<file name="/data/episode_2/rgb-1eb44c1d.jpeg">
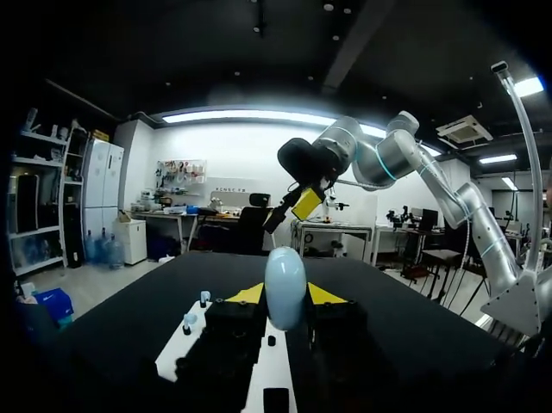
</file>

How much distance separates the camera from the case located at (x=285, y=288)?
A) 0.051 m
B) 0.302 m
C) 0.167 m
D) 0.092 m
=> D)
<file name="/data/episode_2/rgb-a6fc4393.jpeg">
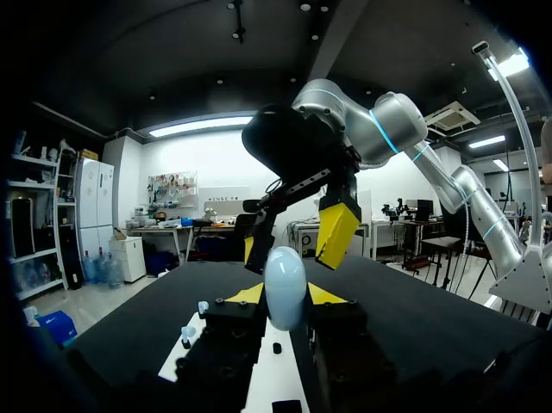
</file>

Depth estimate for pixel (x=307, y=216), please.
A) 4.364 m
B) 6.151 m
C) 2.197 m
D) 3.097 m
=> D)
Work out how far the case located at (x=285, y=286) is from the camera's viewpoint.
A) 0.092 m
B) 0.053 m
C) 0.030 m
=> A)
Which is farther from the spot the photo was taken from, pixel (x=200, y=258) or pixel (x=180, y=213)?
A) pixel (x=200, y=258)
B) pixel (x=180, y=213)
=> B)
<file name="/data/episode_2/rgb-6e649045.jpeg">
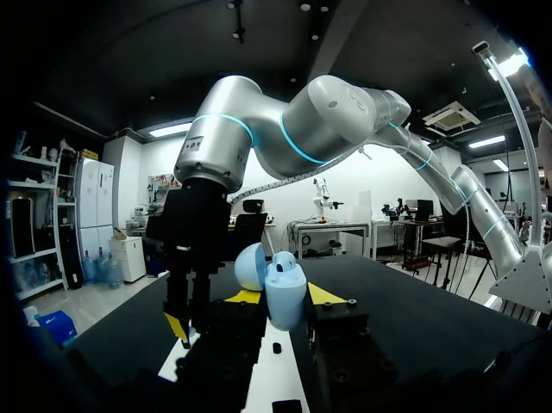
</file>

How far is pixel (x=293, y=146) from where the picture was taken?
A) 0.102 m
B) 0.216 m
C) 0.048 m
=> B)
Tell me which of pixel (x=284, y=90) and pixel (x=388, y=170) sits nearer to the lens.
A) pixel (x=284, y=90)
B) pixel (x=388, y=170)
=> A)
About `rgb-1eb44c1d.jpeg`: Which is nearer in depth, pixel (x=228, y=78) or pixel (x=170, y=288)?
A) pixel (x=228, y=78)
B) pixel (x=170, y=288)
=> B)
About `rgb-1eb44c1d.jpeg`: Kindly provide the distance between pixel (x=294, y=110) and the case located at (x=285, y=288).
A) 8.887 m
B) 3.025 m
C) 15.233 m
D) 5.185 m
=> B)
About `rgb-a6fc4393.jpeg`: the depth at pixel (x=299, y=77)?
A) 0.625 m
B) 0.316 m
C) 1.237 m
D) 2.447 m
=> D)
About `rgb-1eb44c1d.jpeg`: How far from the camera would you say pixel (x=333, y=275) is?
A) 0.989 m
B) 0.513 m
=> B)
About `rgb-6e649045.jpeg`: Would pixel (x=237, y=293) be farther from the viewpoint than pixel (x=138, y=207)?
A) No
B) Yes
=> A)
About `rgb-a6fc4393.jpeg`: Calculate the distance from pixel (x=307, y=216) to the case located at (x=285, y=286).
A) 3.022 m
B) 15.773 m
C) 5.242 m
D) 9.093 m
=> A)
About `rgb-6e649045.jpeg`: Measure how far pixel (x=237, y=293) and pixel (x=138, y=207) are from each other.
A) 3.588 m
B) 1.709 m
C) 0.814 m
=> A)
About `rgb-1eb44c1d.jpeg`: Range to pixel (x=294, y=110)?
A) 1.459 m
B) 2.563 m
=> B)
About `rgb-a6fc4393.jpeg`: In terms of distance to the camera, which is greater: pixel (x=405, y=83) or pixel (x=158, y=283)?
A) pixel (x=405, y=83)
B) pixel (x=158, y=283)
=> A)
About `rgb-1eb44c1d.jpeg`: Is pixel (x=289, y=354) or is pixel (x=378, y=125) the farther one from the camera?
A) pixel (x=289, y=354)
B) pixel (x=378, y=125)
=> B)
